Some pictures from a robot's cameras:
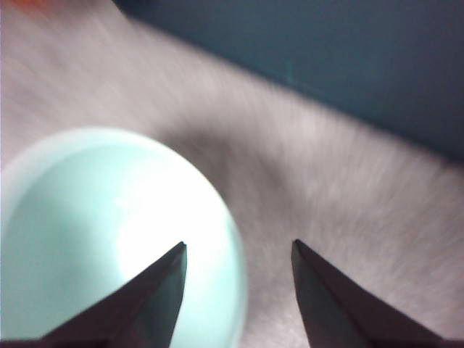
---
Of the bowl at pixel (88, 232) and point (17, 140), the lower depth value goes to the bowl at pixel (88, 232).
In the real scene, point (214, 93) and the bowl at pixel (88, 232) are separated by 10.3 cm, point to point.
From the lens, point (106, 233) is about 18.1 cm away.
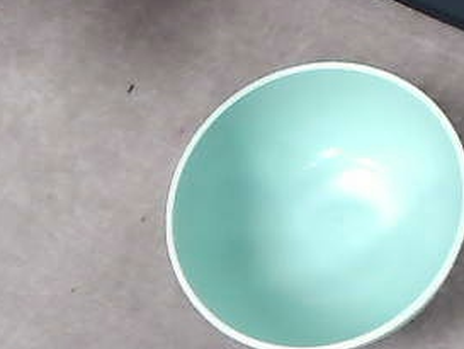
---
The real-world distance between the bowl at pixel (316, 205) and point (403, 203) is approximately 3.9 cm.
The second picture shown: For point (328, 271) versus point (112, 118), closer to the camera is point (328, 271).
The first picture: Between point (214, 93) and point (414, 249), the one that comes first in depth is point (414, 249).
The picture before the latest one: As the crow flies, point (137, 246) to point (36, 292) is 5.1 cm.
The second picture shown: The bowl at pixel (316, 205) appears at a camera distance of 34.8 cm.
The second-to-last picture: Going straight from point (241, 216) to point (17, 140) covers 15.8 cm.
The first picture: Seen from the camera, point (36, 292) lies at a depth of 15.4 cm.
